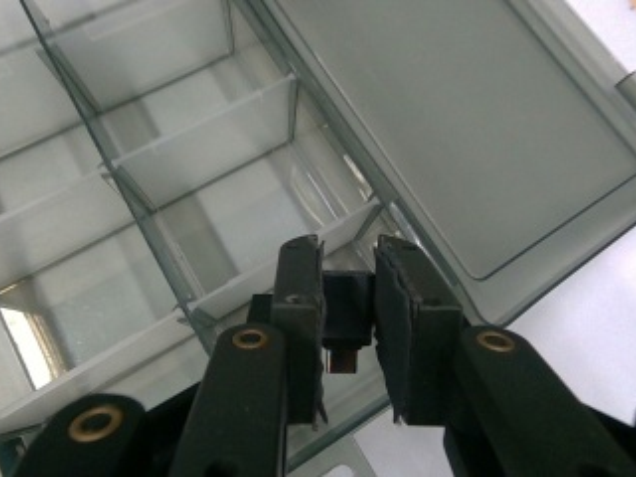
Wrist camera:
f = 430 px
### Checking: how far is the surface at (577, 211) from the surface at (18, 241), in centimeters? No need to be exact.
Close to 20 cm.

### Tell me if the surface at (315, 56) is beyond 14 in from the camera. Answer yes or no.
No.

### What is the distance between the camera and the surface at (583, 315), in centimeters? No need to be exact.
It's about 17 cm away.

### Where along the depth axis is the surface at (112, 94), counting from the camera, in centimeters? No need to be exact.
16 cm or so.

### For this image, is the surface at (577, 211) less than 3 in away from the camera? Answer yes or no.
No.

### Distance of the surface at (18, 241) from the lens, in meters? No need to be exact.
Looks like 0.13 m.

